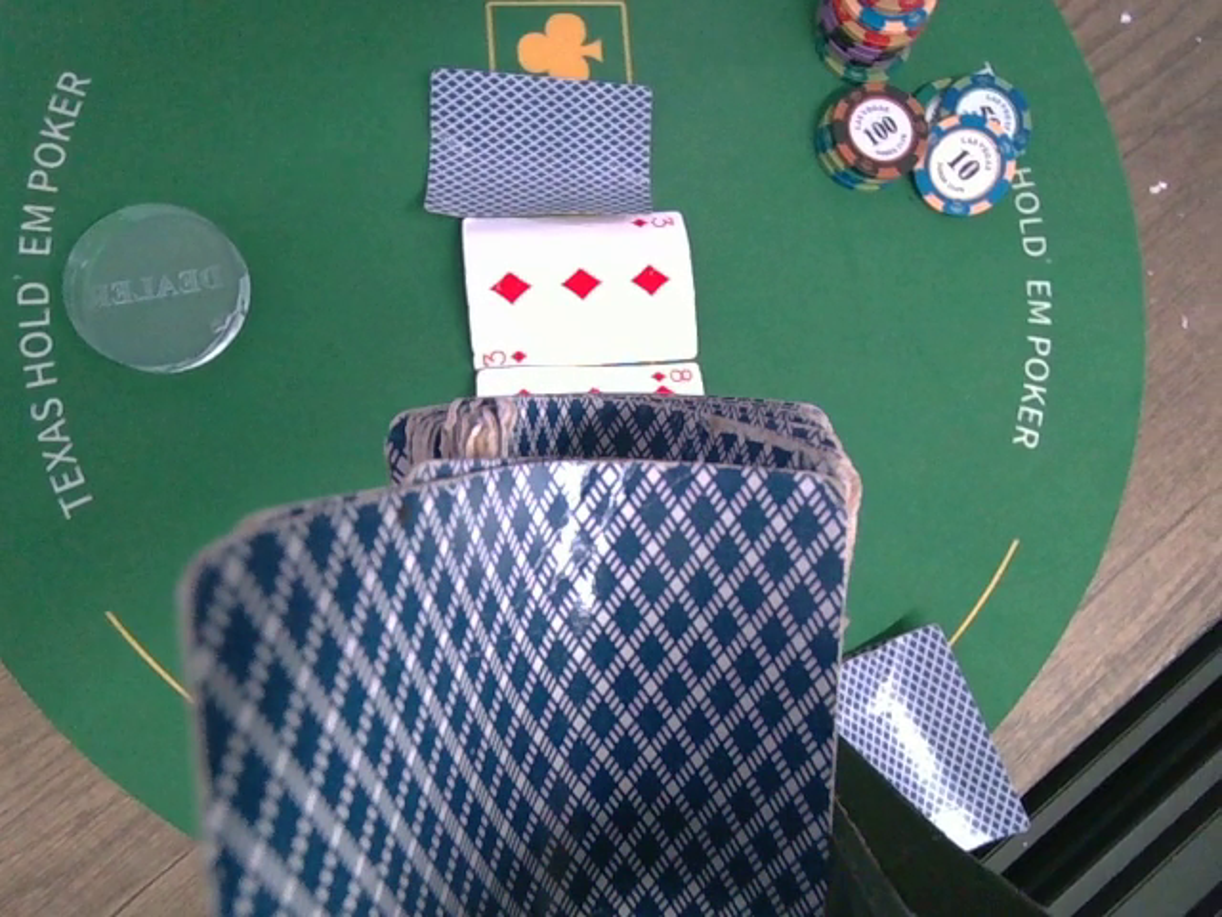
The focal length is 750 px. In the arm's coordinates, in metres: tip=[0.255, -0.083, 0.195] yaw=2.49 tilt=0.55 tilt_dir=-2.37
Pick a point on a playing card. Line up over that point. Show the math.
Playing card: at (566, 291)
Where the gripper would land: (623, 737)
Error right in the image ~ -0.005 m
Error up in the image ~ 0.120 m
Image right, in the arm's axes = (cos(yaw), sin(yaw)) = (cos(2.49), sin(2.49)) = (-0.795, 0.606)
Image up, in the arm's axes = (-sin(yaw), cos(yaw)) = (-0.606, -0.795)
Move = error right * image right + error up * image up = -0.005 * (-0.795, 0.606) + 0.120 * (-0.606, -0.795) = (-0.069, -0.098) m
New position = tip + move = (0.255, -0.083) + (-0.069, -0.098) = (0.186, -0.181) m
Length of the move = sqrt((-0.069)**2 + (-0.098)**2) = 0.120 m
Lined up already (within 0.02 m)? 0.120 >= 0.02, so no
